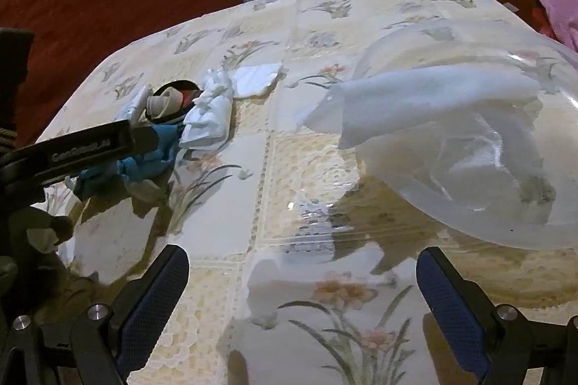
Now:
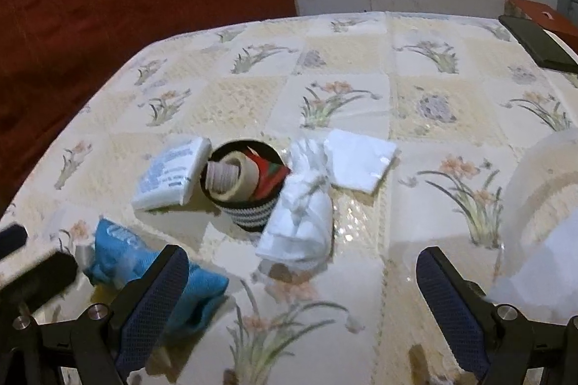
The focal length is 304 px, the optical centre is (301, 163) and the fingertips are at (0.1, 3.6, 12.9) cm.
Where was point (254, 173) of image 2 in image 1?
[179, 97]
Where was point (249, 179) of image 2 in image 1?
[175, 100]
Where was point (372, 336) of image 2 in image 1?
[257, 179]
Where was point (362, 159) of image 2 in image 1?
[257, 78]
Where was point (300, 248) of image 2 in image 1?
[206, 131]
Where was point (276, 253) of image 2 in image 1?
[190, 138]
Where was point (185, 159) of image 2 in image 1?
[133, 99]
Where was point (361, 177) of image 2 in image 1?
[256, 87]
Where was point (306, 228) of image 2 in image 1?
[208, 115]
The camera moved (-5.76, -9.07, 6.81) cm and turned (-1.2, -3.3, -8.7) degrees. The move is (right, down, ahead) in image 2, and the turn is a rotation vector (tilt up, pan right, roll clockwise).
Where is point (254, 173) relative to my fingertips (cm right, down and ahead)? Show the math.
Match in image 1: (179, 97)
Lens distortion: too large to triangulate
Depth ≈ 20.2 cm
Right of the camera = (x − centre x) × depth ÷ focal length = (254 − 301) × 20.2 ÷ 304 = -3.1 cm
Down from the camera = (y − centre y) × depth ÷ focal length = (173 − 163) × 20.2 ÷ 304 = 0.7 cm
Offset = (right, down, depth) − fingertips = (-3.1, 0.7, 20.2) − (0.1, 3.6, 12.9) = (-3.2, -2.9, 7.3) cm
Between the fingers? no
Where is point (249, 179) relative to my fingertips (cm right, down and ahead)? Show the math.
Match in image 1: (175, 100)
Lens distortion: too large to triangulate
Depth ≈ 19.8 cm
Right of the camera = (x − centre x) × depth ÷ focal length = (249 − 301) × 19.8 ÷ 304 = -3.4 cm
Down from the camera = (y − centre y) × depth ÷ focal length = (179 − 163) × 19.8 ÷ 304 = 1.0 cm
Offset = (right, down, depth) − fingertips = (-3.4, 1.0, 19.8) − (0.1, 3.6, 12.9) = (-3.5, -2.6, 6.9) cm
Between the fingers? no
